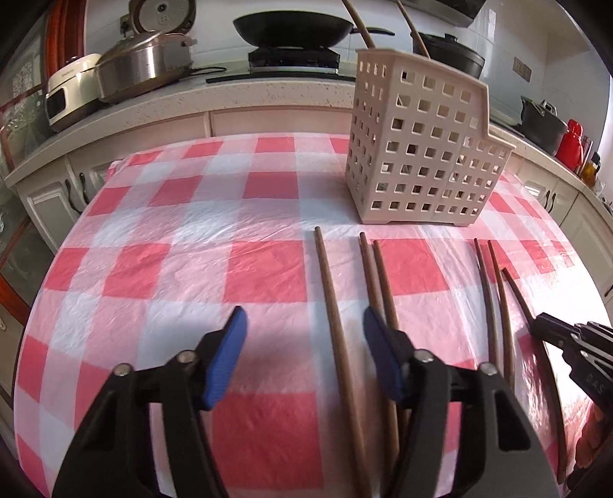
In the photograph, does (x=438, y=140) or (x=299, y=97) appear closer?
(x=438, y=140)

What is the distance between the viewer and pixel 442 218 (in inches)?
8.10

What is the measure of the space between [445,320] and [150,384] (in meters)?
0.176

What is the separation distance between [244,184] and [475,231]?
0.264 metres

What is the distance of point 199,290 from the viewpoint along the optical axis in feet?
0.499

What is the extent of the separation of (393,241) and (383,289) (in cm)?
5.4

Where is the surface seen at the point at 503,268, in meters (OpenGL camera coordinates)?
(0.204, -0.017, -0.180)

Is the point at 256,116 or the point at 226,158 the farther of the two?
the point at 256,116

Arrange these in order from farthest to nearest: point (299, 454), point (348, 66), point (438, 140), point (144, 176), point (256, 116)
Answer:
point (348, 66) > point (256, 116) > point (144, 176) > point (438, 140) > point (299, 454)

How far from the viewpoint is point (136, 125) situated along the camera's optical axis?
283 mm

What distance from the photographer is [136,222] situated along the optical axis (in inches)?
7.82

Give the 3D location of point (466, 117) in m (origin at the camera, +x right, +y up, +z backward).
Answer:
(0.122, 0.102, -0.126)

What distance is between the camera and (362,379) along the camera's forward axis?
117 millimetres

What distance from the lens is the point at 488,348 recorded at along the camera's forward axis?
0.125 m

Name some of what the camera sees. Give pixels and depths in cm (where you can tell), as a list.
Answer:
- beige perforated utensil basket (421,145): 14.9 cm
- black wok (292,25)
- red bottle (571,141)

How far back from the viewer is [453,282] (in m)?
0.166

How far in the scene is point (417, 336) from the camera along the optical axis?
13.6cm

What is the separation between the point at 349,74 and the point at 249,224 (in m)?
0.495
